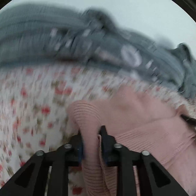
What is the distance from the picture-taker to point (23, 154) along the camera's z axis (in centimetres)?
7.9

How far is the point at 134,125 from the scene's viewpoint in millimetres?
162

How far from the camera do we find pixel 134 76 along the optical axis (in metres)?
0.331

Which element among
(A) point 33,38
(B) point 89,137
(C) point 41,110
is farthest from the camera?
(A) point 33,38

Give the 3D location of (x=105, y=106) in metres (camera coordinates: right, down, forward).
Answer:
(0.015, 0.017, 0.187)

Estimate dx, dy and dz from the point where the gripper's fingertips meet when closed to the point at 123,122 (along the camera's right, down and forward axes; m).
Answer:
(0.057, 0.001, 0.035)

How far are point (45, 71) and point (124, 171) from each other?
0.306 metres

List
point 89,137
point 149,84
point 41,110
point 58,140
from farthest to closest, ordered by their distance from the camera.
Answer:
1. point 149,84
2. point 41,110
3. point 58,140
4. point 89,137

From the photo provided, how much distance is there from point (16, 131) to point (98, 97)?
184 mm

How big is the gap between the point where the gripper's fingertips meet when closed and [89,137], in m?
0.034

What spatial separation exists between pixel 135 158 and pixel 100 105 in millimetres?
132

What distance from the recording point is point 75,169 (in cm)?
9.3

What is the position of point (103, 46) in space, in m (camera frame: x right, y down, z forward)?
(0.019, -0.154, 0.252)

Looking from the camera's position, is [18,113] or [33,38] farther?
[33,38]

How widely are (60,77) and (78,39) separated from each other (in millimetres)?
127

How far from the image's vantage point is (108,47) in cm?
25.5

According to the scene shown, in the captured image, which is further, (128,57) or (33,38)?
(128,57)

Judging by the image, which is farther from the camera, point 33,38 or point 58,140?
point 33,38

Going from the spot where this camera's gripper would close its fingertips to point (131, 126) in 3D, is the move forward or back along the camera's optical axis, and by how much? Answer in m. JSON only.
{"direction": "forward", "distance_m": 0.031}

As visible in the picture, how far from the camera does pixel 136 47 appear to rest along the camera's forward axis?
0.295 m

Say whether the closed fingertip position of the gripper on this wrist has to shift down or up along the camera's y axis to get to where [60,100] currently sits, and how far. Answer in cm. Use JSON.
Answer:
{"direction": "up", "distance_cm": 3.9}

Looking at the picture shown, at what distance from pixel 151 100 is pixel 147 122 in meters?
0.092

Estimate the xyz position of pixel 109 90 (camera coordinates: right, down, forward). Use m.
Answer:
(0.032, -0.019, 0.248)

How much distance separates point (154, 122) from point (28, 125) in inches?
9.63

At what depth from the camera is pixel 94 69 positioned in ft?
0.994

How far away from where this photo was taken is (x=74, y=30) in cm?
22.8

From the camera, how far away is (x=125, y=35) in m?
0.293
